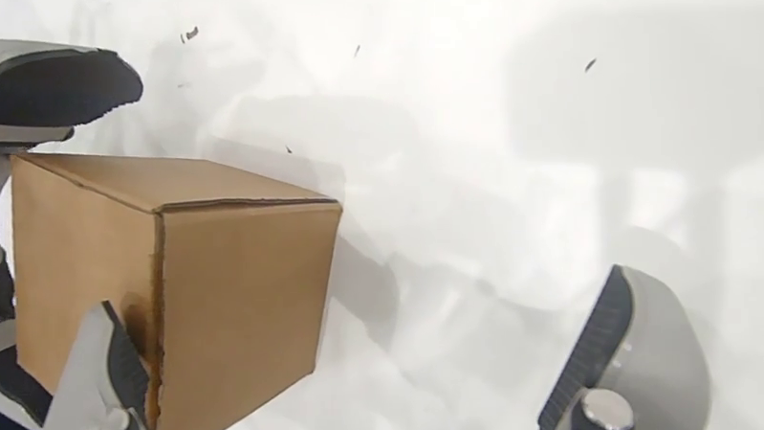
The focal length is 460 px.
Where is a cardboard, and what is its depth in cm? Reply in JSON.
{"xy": [210, 260], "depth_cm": 12.2}
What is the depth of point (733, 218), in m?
0.112
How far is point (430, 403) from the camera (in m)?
0.165
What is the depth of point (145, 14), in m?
0.211
